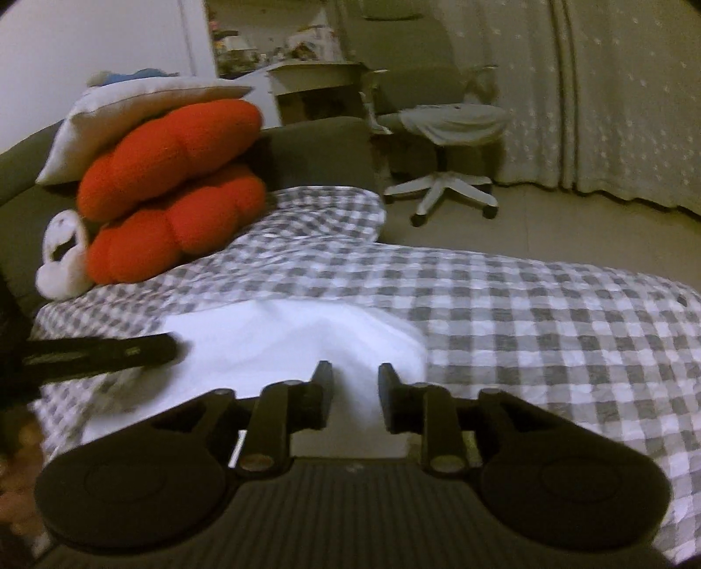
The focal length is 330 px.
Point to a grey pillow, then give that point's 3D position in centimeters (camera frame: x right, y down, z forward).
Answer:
(131, 114), at (-34.1, -27.5, 36.2)

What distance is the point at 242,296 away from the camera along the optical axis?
0.308 metres

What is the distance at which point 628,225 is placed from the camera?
3.492 ft

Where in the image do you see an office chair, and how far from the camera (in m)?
(462, 191), 1.297 m

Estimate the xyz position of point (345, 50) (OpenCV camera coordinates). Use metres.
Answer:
(-0.034, -1.362, 1.465)

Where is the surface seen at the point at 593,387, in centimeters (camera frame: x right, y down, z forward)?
(15.7, 6.2, 16.3)

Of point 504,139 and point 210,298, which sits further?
point 504,139

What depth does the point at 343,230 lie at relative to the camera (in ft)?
1.740

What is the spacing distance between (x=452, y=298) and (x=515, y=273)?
77 millimetres

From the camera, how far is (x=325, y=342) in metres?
0.172

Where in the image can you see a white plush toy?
(61, 258)

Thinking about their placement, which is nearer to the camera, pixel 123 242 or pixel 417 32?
pixel 123 242

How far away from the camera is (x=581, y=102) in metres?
1.046

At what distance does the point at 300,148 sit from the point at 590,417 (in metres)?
0.586

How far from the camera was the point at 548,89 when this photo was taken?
1123 mm

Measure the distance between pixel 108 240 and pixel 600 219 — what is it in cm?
169.8

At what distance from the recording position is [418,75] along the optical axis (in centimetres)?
118.5

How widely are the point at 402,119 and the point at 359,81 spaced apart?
516 mm

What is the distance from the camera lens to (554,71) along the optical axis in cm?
104.3

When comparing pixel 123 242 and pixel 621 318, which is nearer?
pixel 621 318
